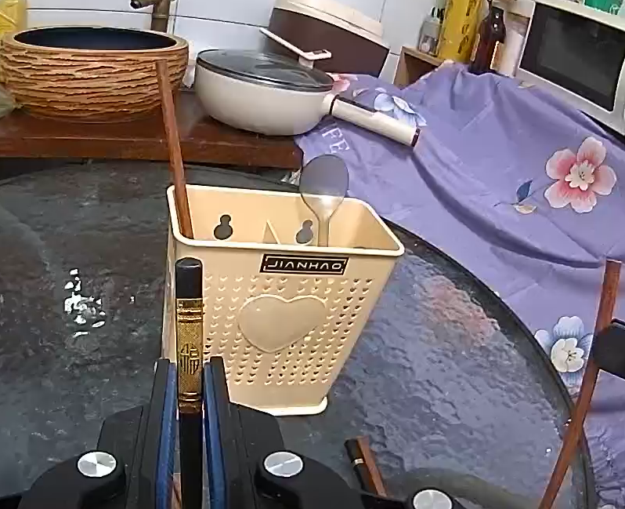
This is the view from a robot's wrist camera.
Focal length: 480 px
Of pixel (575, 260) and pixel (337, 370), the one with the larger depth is pixel (575, 260).
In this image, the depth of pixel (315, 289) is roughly 0.293 m.
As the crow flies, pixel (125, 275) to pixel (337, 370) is 0.239 m.
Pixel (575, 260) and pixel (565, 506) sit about 0.545 m from each other.
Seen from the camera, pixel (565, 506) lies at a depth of 0.346 m.
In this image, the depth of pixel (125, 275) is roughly 0.456 m.
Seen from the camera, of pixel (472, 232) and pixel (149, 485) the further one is pixel (472, 232).
